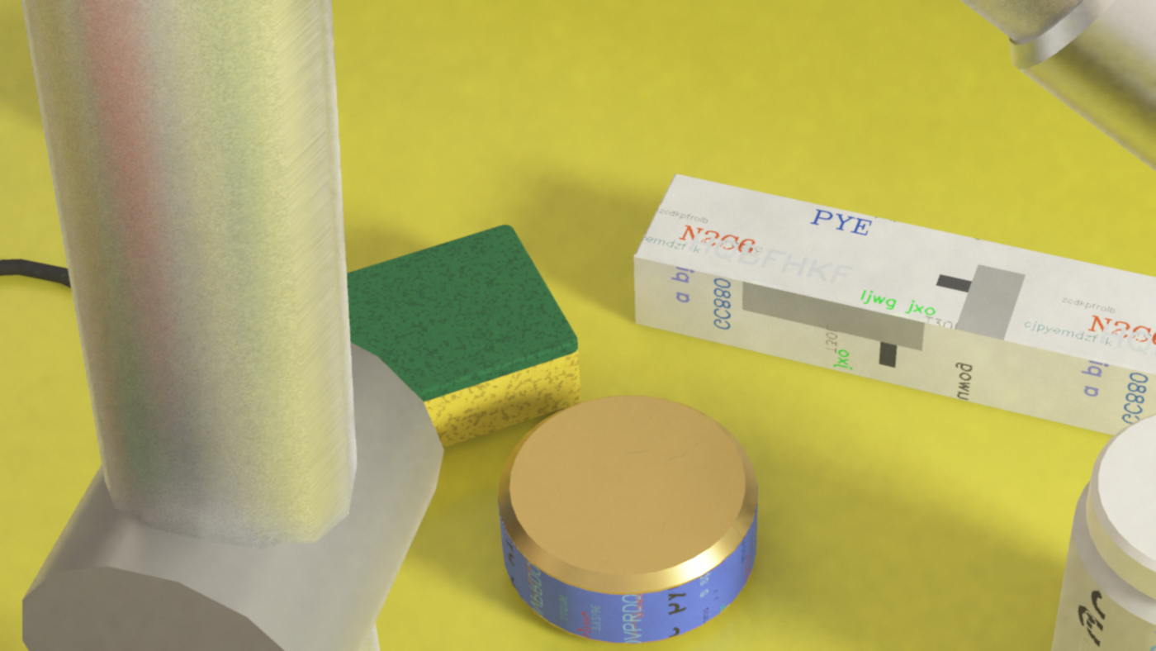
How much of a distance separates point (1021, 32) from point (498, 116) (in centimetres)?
56.8

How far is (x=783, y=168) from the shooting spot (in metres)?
0.951

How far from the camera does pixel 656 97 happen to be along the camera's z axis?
0.983m

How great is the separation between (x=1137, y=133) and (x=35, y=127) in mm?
650

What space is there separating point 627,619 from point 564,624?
24mm

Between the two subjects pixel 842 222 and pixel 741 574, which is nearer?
pixel 741 574

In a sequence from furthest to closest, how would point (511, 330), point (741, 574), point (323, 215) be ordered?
point (511, 330)
point (741, 574)
point (323, 215)

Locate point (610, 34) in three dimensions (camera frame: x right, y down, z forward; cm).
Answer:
(1.4, -12.1, 101.3)

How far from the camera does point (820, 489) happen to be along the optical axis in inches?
32.88

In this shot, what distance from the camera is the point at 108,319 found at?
52.5cm

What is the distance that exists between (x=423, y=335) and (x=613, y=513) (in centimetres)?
10.7

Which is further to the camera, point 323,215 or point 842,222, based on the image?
point 842,222

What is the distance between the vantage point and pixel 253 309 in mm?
519

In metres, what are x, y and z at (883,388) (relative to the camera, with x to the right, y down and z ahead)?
(0.109, 0.022, 0.867)

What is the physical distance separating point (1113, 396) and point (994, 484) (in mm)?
51

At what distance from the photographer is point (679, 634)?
2.584ft

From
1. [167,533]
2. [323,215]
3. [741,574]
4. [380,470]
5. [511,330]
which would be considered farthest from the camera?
[511,330]

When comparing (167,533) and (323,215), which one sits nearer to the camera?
(323,215)

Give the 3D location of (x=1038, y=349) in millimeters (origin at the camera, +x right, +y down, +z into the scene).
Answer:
(157, 8, 830)

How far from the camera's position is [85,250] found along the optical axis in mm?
515

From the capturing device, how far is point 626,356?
88.3 cm

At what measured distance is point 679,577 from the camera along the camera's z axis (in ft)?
2.525

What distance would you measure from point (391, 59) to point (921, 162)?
0.732 feet
